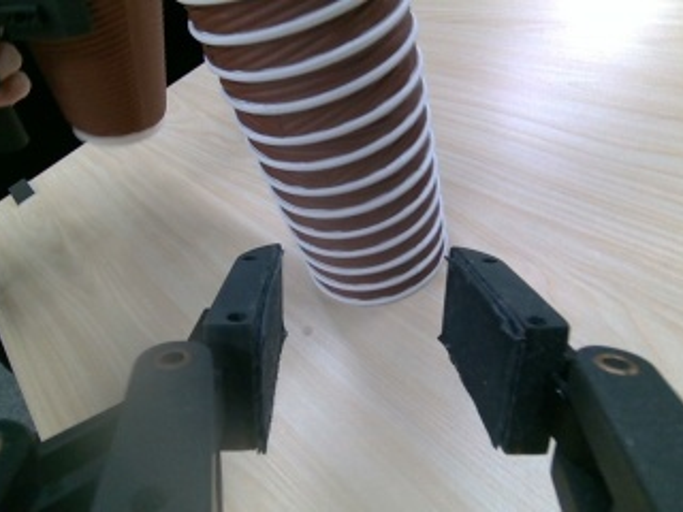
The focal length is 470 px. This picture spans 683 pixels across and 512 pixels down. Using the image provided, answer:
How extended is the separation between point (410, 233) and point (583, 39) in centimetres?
27.6

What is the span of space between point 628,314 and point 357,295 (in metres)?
0.133

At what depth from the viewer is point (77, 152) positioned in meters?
0.500

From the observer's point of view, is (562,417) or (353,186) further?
(353,186)

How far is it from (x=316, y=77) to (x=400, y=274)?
0.392ft

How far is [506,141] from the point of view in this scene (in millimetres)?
326

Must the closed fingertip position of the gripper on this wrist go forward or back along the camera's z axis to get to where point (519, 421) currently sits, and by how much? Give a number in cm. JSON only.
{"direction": "back", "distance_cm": 3.4}

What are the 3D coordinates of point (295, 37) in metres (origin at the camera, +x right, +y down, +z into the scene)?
(-0.015, -0.073, 0.155)

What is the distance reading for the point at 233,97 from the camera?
0.187 meters

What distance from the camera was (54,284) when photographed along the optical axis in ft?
1.168

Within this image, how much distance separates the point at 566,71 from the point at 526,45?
0.183 ft

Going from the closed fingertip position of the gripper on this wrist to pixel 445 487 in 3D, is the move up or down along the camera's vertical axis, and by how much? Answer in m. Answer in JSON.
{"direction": "down", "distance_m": 0.091}

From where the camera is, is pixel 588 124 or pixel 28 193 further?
pixel 28 193

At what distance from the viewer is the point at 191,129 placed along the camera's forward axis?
464mm

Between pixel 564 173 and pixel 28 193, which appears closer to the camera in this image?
pixel 564 173

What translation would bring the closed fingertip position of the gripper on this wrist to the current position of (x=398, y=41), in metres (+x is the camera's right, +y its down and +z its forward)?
(0.016, -0.086, 0.059)

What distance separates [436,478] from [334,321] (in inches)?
3.90

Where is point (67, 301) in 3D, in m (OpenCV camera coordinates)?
(-0.206, 0.034, 0.339)

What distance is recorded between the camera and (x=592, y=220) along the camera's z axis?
265 millimetres

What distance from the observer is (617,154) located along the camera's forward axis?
0.957ft

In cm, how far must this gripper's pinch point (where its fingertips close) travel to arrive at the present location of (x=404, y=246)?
12.8

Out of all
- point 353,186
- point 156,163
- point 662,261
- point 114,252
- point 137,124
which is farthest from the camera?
point 156,163

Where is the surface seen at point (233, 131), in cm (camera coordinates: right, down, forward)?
(-10.3, -11.9, 43.7)

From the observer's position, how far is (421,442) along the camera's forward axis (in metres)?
0.210

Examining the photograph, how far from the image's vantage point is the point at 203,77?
535 millimetres

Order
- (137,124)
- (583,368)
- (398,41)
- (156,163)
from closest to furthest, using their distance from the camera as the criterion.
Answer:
(583,368) < (398,41) < (137,124) < (156,163)

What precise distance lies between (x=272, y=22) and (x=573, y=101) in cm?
26.6
